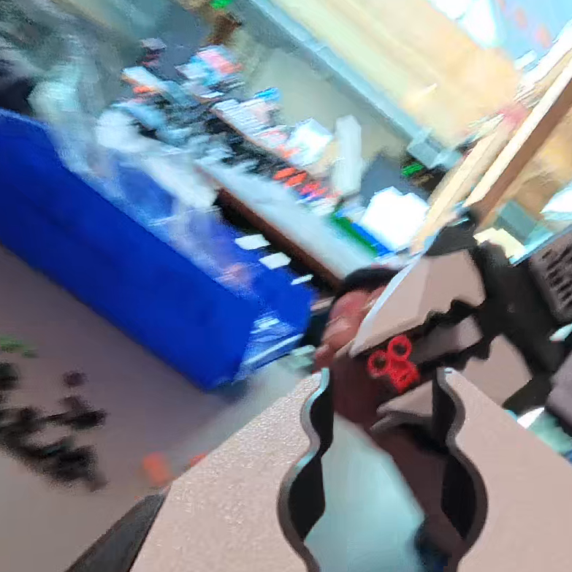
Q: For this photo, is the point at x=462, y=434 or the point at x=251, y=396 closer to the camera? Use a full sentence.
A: The point at x=462, y=434 and the point at x=251, y=396 differ in depth, and the closer of them is the point at x=462, y=434.
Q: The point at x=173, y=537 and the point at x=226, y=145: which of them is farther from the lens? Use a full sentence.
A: Given the point at x=173, y=537 and the point at x=226, y=145, the farther one from the lens is the point at x=226, y=145.
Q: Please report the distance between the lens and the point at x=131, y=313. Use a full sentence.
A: The point at x=131, y=313 lies at roughly 58.6 centimeters from the camera.
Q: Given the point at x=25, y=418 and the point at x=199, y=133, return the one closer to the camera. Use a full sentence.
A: Of the two, the point at x=25, y=418 and the point at x=199, y=133, the one nearest the camera is the point at x=25, y=418.
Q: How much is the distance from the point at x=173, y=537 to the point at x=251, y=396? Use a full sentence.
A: The direct distance between the point at x=173, y=537 and the point at x=251, y=396 works out to 55.1 centimeters.
